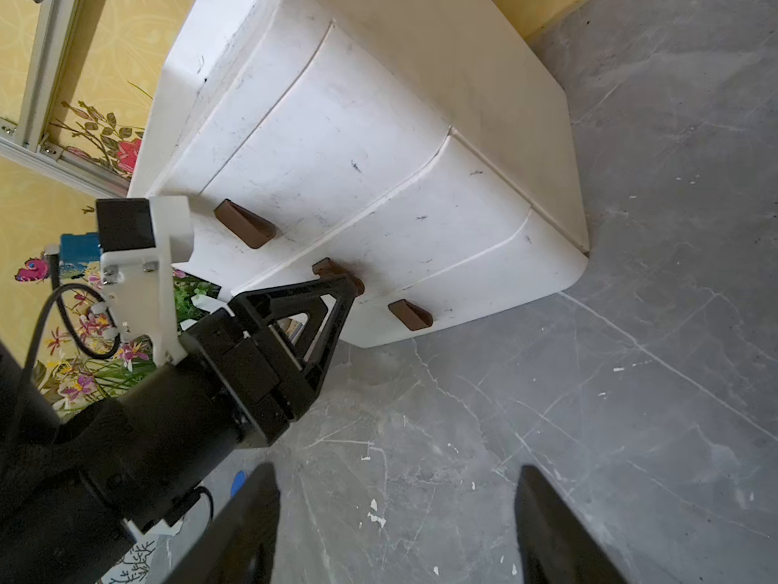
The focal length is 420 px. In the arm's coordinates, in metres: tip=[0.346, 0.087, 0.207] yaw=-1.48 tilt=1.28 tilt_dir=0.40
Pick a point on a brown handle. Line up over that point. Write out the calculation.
Brown handle: at (243, 222)
Where the gripper would land: (678, 560)
Gap right in the image: about -0.127 m
Gap up in the image: about 0.154 m
Image right, in the arm's axes = (cos(yaw), sin(yaw)) = (cos(-1.48), sin(-1.48)) = (0.091, -0.996)
Image up, in the arm's axes = (-sin(yaw), cos(yaw)) = (0.996, 0.091)
Move = gap right * image right + gap up * image up = -0.127 * (0.091, -0.996) + 0.154 * (0.996, 0.091) = (0.142, 0.141) m
Goal = tip + move = (0.346, 0.087) + (0.142, 0.141) = (0.488, 0.228) m
Distance to move = sqrt(0.142^2 + 0.141^2) = 0.200 m
Already lined up (within 0.02 m)? 0.200 >= 0.02, so no
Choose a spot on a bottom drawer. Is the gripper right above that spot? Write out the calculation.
Bottom drawer: at (536, 264)
Where the gripper would land: (678, 560)
Gap right in the image: about -0.016 m
Gap up in the image: about 0.151 m
Image right, in the arm's axes = (cos(yaw), sin(yaw)) = (cos(-1.48), sin(-1.48)) = (0.091, -0.996)
Image up, in the arm's axes = (-sin(yaw), cos(yaw)) = (0.996, 0.091)
Move = gap right * image right + gap up * image up = -0.016 * (0.091, -0.996) + 0.151 * (0.996, 0.091) = (0.149, 0.030) m
Goal = tip + move = (0.346, 0.087) + (0.149, 0.030) = (0.495, 0.117) m
Distance to move = sqrt(0.149^2 + 0.030^2) = 0.152 m
Lined up (within 0.02 m)? 0.152 >= 0.02, so no
